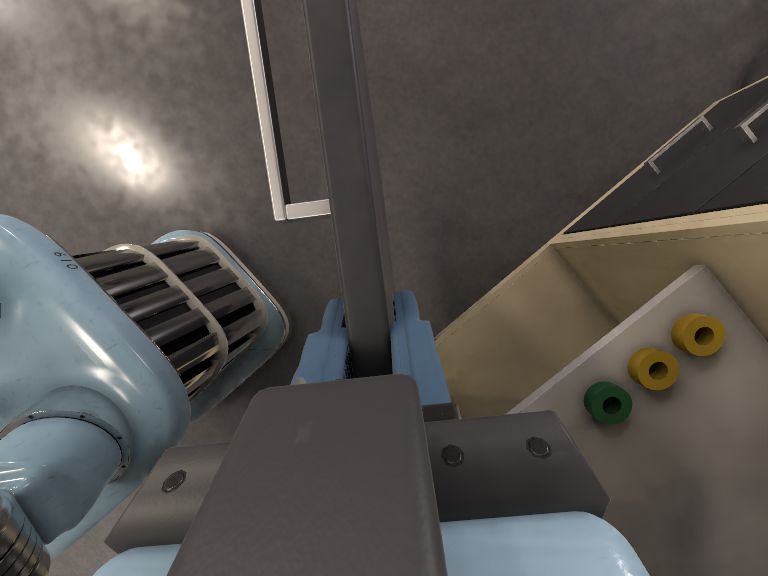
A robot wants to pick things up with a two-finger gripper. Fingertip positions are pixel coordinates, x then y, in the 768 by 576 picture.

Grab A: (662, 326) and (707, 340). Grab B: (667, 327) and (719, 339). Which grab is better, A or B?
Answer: B

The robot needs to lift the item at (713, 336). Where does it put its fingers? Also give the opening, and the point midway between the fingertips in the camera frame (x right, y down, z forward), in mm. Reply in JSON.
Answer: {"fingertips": [[684, 359], [702, 307]], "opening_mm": 82, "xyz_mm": [466, 68, 441]}

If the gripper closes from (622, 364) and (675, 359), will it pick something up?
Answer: Yes

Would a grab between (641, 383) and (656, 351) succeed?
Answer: No

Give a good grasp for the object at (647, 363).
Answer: [[636, 390], [661, 343]]

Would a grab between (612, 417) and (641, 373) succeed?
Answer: No

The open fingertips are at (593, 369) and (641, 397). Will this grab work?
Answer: No

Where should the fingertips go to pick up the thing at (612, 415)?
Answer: [[588, 421], [621, 379]]

